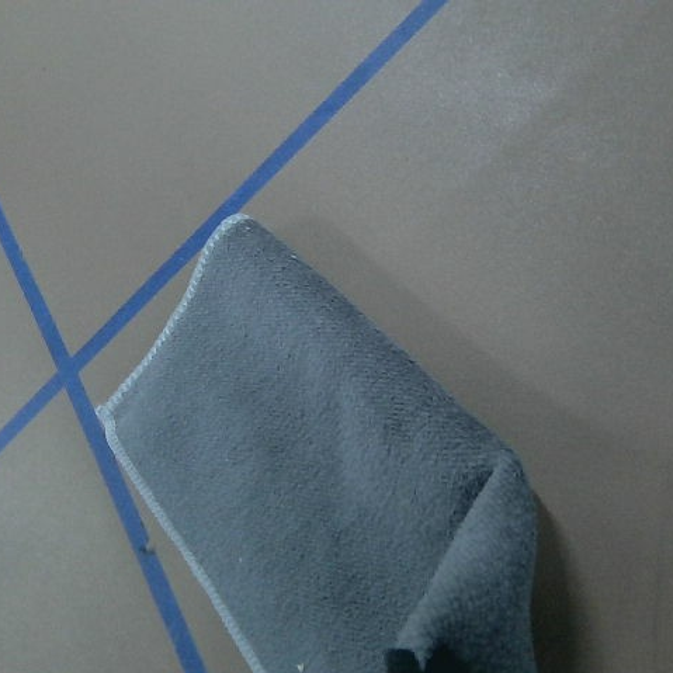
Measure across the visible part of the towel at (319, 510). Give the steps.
True size ≈ 12.6 cm
Edges: (222, 617), (435, 383)
Size in pixels = √((435 - 222)² + (617 - 383)²) = 316 px
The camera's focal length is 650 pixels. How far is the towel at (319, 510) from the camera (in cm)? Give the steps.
Depth = focal length × true size / size in pixels = 650 × 12.6 / 316 = 25.9 cm
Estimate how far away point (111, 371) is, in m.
0.32
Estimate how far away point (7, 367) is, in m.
0.35
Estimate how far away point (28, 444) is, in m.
0.33
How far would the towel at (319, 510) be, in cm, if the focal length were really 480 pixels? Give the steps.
Depth = focal length × true size / size in pixels = 480 × 12.6 / 316 = 19.1 cm
